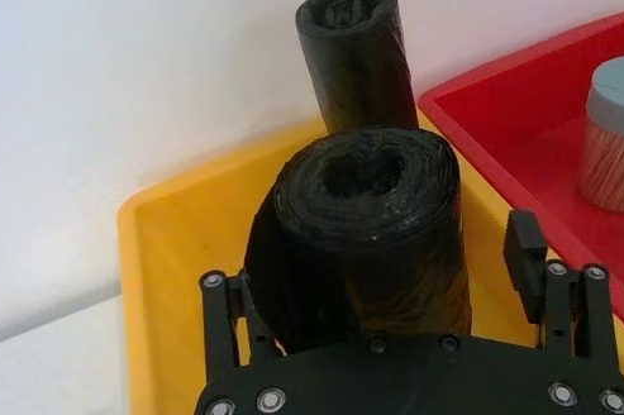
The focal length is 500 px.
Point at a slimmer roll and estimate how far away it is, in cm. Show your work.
Location: (348, 24)
Endpoints: (308, 67), (404, 50)
Apparent size = √((404 − 308)² + (67 − 50)²) = 97 px
Physical size ≈ 3.8 cm
Distance from the camera = focal length × physical size / apparent size = 500 × 3.8 / 97 = 19.6 cm
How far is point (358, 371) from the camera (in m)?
0.113
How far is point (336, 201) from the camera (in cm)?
11.8
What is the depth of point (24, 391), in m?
0.272
